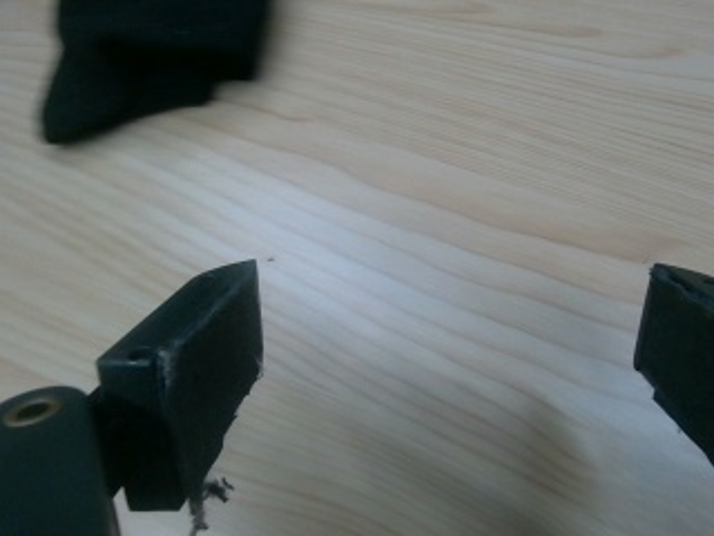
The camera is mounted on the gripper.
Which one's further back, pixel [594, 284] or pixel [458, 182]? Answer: pixel [458, 182]
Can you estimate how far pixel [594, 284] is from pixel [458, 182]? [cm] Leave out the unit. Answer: 5.5
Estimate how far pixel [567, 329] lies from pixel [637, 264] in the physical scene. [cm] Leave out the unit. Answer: 3.2
